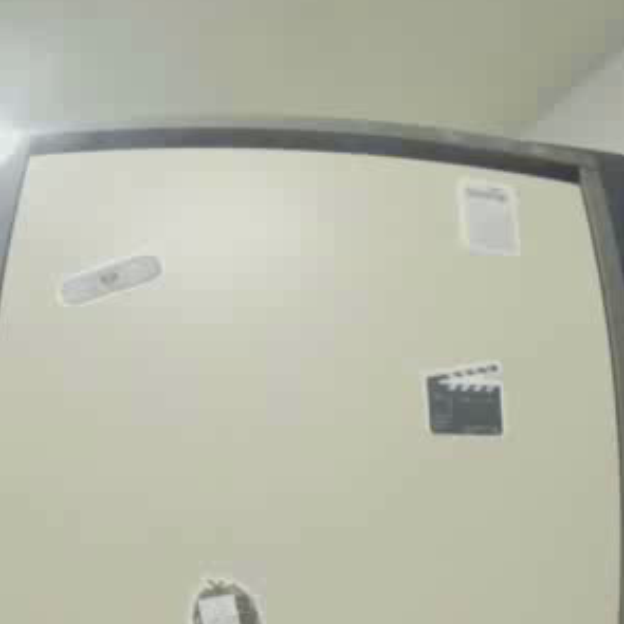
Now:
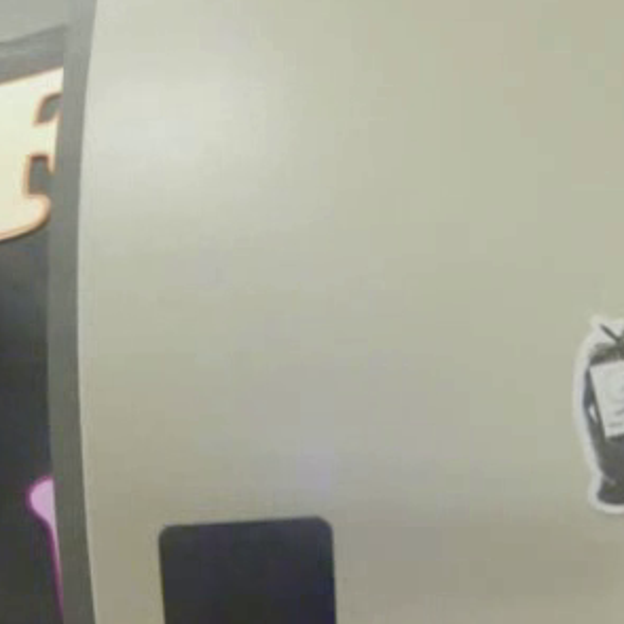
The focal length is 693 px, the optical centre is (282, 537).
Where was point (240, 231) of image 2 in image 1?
[32, 518]
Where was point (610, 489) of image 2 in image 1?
out of view
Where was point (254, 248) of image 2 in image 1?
[38, 527]
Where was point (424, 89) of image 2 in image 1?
[137, 428]
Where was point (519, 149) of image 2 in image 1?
[181, 467]
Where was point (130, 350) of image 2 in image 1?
out of view
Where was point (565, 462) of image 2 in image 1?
out of view
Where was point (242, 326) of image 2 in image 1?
[30, 567]
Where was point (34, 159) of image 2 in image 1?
out of view
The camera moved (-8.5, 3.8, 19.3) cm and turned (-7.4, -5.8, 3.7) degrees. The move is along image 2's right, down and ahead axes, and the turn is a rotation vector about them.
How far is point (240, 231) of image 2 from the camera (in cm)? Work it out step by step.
Match in image 1: (32, 518)
Lens distortion: too large to triangulate
Estimated depth ≈ 15.7 cm
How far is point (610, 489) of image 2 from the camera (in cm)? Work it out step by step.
Match in image 1: out of view, so can't triangulate
Estimated depth ≈ 16.3 cm
